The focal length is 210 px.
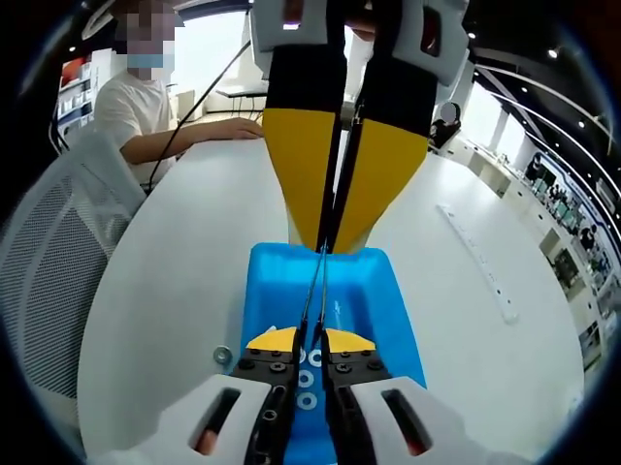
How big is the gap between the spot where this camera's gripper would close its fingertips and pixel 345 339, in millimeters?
39

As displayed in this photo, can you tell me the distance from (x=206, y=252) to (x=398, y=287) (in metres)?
0.204

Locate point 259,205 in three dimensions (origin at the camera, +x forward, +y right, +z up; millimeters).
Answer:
(289, -77, 45)

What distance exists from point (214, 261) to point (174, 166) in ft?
0.962

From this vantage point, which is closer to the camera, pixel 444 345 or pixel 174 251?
pixel 444 345

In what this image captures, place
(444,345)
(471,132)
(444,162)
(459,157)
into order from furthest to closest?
(471,132)
(459,157)
(444,162)
(444,345)

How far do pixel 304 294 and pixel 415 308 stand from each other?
0.129m

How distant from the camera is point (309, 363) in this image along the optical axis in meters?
0.148

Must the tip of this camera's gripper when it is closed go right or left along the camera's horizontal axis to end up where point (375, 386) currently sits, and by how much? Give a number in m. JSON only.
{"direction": "right", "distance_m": 0.017}

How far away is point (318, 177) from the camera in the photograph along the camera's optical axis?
2.30 inches

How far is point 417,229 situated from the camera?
1.026ft

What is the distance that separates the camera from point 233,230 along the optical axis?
247 millimetres

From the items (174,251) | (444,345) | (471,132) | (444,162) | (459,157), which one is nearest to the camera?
(444,345)

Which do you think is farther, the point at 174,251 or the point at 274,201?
the point at 274,201

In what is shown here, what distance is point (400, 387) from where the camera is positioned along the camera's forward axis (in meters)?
0.051

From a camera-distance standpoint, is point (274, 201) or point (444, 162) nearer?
point (274, 201)

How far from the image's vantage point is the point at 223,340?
0.495ft

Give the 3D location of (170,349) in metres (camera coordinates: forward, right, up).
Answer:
(0.130, -0.127, -0.101)

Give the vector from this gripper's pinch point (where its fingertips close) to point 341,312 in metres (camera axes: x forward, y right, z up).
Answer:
(0.063, 0.024, -0.012)

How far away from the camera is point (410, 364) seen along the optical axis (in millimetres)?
116

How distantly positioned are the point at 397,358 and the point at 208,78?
464.7 centimetres

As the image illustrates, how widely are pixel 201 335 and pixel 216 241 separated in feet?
0.382

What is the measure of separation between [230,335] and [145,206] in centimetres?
25.9

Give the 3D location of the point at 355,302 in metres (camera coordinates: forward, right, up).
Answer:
(0.198, 0.044, -0.067)

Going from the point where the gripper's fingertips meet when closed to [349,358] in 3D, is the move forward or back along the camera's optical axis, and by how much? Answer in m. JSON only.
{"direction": "back", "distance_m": 0.051}

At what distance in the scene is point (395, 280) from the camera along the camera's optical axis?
6.28 inches

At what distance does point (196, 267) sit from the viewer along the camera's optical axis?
0.647 ft
